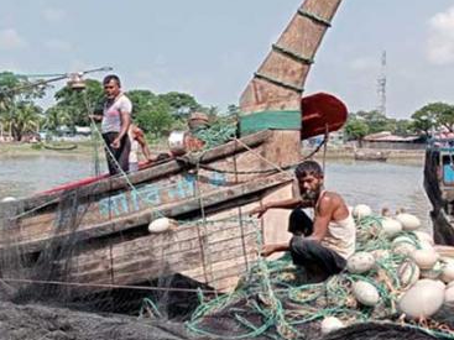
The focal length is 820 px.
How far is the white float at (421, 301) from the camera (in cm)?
397.9
